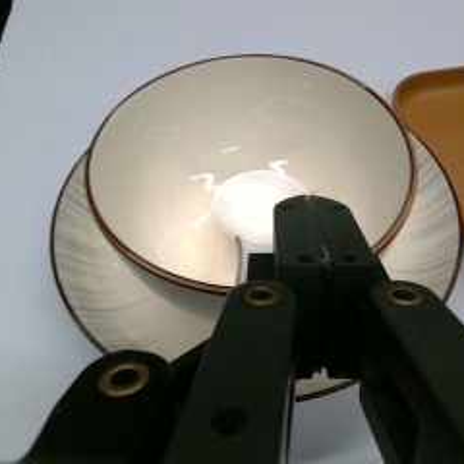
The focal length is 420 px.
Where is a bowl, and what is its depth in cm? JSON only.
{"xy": [258, 116], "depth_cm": 19.1}
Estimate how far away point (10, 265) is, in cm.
20.6
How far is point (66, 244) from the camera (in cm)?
17.9
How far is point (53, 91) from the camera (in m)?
0.288
